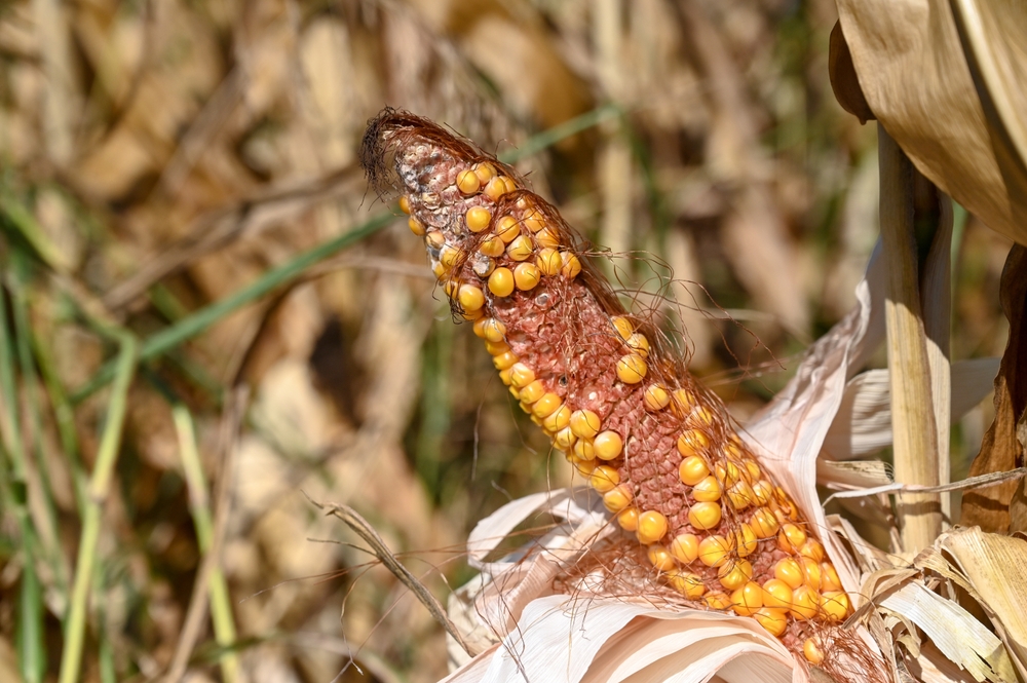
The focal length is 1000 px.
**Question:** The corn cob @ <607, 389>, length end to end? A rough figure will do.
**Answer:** ~16 centimetres

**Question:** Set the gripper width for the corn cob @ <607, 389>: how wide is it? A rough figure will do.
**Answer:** ~3 centimetres

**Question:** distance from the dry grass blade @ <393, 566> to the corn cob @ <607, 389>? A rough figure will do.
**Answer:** ~7 centimetres

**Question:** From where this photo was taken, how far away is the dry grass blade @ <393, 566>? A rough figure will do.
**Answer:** ~24 centimetres

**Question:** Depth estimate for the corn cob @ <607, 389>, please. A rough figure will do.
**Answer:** ~24 centimetres

